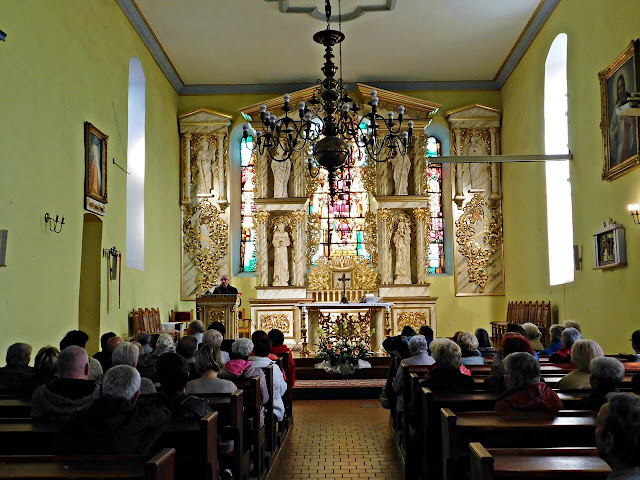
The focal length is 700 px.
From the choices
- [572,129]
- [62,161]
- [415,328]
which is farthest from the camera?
[415,328]

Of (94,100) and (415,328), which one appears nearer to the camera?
(94,100)

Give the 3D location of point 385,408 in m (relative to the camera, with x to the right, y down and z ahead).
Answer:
(0.70, 1.81, 7.49)

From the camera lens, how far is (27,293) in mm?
7297

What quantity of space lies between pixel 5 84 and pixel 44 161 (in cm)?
115

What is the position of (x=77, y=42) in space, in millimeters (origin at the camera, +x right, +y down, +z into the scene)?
(-3100, -2525, 8930)

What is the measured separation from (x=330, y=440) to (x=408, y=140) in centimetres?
430

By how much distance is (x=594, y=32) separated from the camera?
9242mm

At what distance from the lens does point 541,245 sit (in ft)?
39.7

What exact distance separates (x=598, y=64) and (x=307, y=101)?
6883mm

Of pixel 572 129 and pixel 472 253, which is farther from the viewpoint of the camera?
pixel 472 253

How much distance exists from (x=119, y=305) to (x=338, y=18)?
589 cm

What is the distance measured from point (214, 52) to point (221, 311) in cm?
506

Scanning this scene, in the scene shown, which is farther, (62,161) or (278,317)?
(278,317)

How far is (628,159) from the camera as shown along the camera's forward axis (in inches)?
316

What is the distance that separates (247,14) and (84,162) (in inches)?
168

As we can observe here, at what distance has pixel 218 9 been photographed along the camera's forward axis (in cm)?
1150

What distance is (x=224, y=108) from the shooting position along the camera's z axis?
15125mm

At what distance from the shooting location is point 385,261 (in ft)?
46.8

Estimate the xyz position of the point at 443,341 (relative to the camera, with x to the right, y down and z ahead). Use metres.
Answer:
(0.88, 0.73, 5.00)

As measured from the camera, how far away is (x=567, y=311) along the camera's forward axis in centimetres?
1071

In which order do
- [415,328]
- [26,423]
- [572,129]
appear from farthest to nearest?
[415,328]
[572,129]
[26,423]

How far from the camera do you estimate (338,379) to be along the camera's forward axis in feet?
32.4
